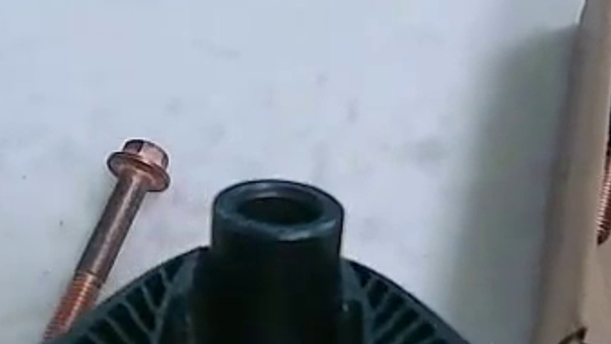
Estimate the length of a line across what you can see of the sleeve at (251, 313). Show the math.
Physical span ≈ 2.1 cm
Endpoints: (202, 311), (340, 317)
Apparent span = √((340 - 202)² + (317 - 311)²) = 138 px
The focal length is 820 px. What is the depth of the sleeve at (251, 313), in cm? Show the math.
Distance = focal length × physical span / apparent span = 820 × 2.1 / 138 = 12.5 cm
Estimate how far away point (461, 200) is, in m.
0.26
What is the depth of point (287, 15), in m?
0.31
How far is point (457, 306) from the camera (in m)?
0.24
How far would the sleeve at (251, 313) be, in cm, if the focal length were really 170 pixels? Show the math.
Distance = focal length × physical span / apparent span = 170 × 2.1 / 138 = 2.6 cm
